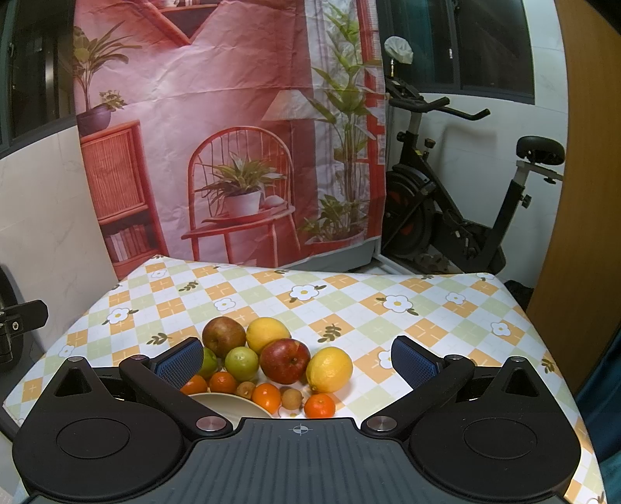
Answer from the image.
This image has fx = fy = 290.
**Question:** Which of the orange-yellow citrus seen at (x=268, y=334) and the wrinkled pink backdrop seen at (x=233, y=116) is the camera farther from?
[1] the orange-yellow citrus
[2] the wrinkled pink backdrop
**Answer:** 2

**Question:** How far apart are the green fruit seen at (x=241, y=363) and the brownish apple seen at (x=224, y=336) in real space, point to point?
[1] 51 millimetres
[2] 24 millimetres
**Answer:** 1

**Question:** Can you tell how far the pale plate seen at (x=229, y=407) is from the camera?
[1] 223 millimetres
[2] 464 millimetres
[3] 322 millimetres
**Answer:** 3

**Question:** What's the depth of the red apple seen at (x=284, y=361) in this frame?
[1] 649 millimetres
[2] 351 millimetres
**Answer:** 2

**Question:** What's the z-distance of the brownish apple seen at (x=224, y=336) from the camera?
[1] 394 millimetres
[2] 735 millimetres
**Answer:** 1

**Question:** At what distance from the camera does the lemon seen at (x=329, y=369) appear?
[1] 221 millimetres
[2] 332 millimetres
**Answer:** 2

